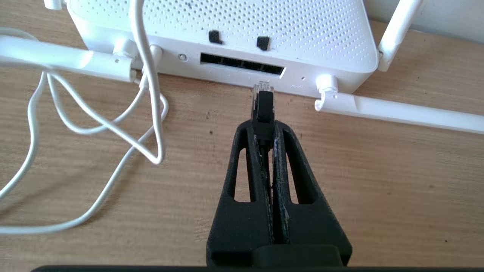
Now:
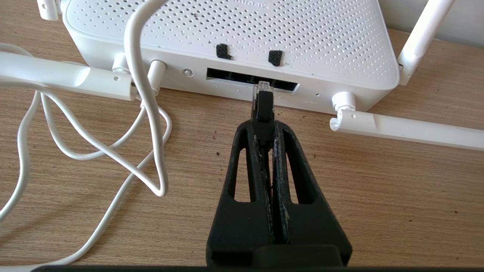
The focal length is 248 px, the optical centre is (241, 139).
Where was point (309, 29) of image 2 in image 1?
[295, 18]
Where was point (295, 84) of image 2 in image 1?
[281, 68]
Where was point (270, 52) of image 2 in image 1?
[258, 38]
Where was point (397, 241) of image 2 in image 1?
[376, 211]
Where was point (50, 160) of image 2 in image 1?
[56, 136]
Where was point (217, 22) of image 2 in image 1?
[210, 11]
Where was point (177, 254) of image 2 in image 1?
[174, 220]
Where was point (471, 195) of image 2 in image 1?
[445, 171]
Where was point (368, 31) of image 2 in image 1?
[350, 20]
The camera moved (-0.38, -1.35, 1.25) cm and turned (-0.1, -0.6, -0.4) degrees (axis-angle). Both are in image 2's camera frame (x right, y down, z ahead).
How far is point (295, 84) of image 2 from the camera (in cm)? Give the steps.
Same point in image 1: (281, 68)
Lens distortion: small
Corrected for the turn = (281, 68) rotated by (0.1, 0.6, 0.4) degrees = (284, 68)
Shift in y = 68 - 84 = -16 px
Pixels from centre = 68 - 139 = -71 px
Depth = (focal length · move down - pixels from centre · move ahead) / shift = (248 · (-1.35) - (-71) · 1.25) / (-16) = (-334.8 - (-88.75)) / (-16) = -246.05 / (-16) = 15.4 cm
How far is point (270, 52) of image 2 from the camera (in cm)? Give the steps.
Same point in image 1: (258, 38)
Lens distortion: small
Corrected for the turn = (258, 38) rotated by (0.1, 0.6, 0.4) degrees = (261, 38)
Shift in y = 38 - 52 = -14 px
Pixels from centre = 38 - 139 = -101 px
Depth = (focal length · move down - pixels from centre · move ahead) / shift = (248 · (-1.35) - (-101) · 1.25) / (-14) = (-334.8 - (-126.25)) / (-14) = -208.55 / (-14) = 14.9 cm
